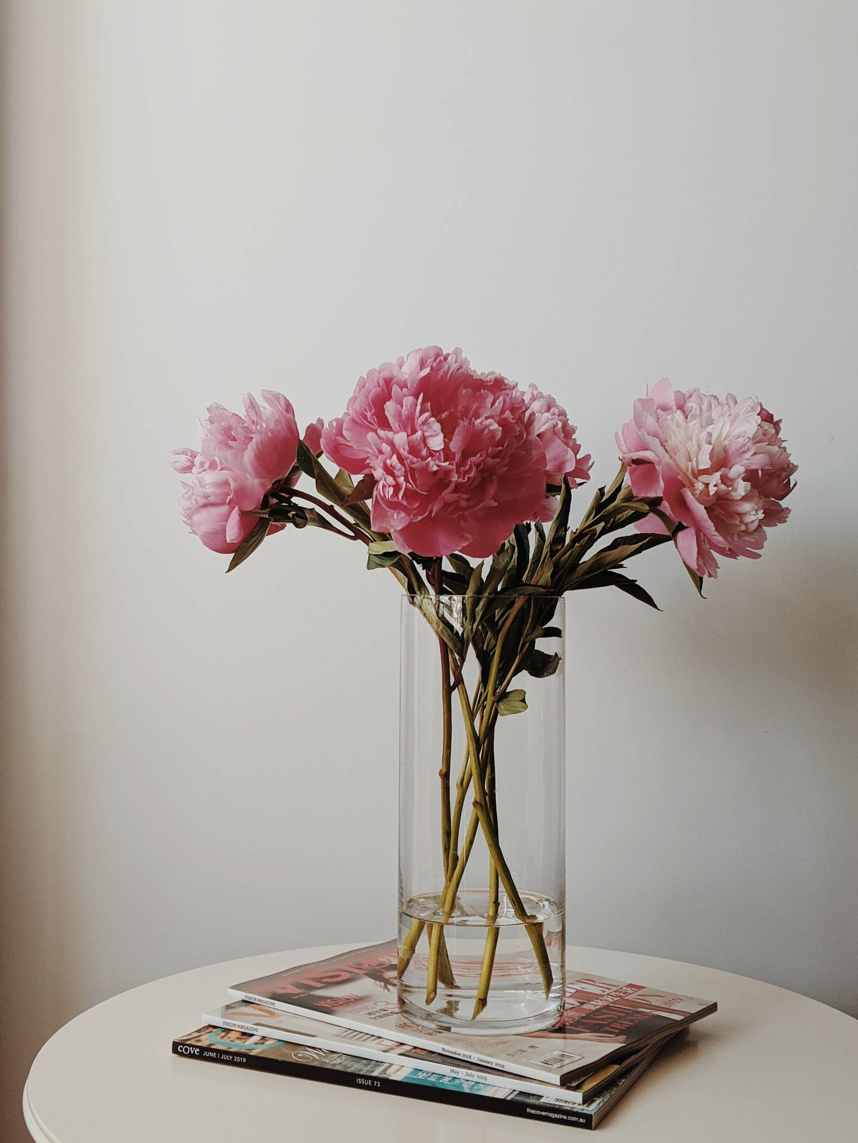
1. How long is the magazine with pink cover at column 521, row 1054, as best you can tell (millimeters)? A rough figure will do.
about 322 millimetres
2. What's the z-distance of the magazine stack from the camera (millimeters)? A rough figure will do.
about 1070 millimetres
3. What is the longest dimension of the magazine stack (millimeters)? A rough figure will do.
about 340 millimetres
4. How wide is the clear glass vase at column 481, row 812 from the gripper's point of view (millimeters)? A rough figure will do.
about 107 millimetres
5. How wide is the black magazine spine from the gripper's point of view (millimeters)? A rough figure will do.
about 9 millimetres
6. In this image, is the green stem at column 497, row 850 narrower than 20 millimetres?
yes
